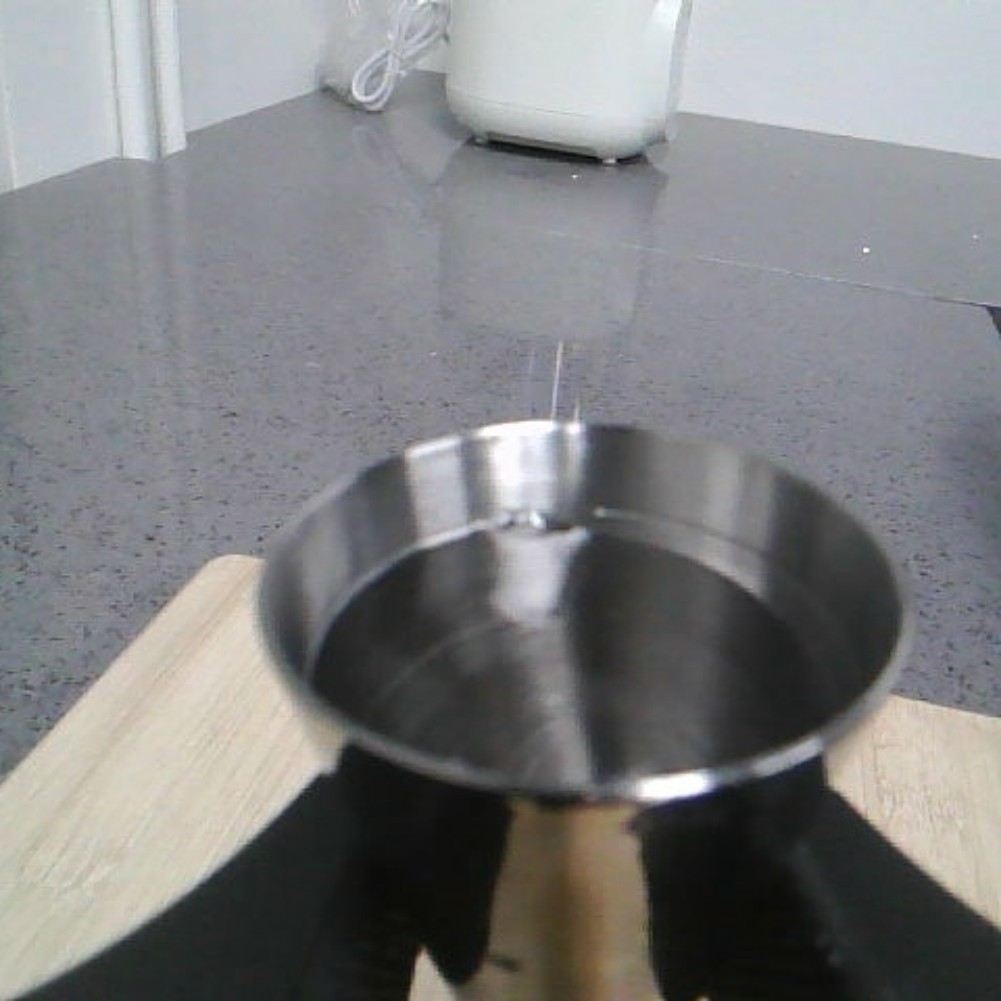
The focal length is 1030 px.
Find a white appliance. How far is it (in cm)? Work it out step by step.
Location: (557, 74)
Edge pixels: (447, 81), (678, 81)
Size in pixels = 678 - 447 = 231 px
Actual size: about 20.9 cm
Depth = focal length * actual size / size in pixels = 1030 * 20.9 / 231 = 93.2 cm
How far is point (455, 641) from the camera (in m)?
0.118
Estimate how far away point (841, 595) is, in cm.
10.3
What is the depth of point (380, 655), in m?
0.111
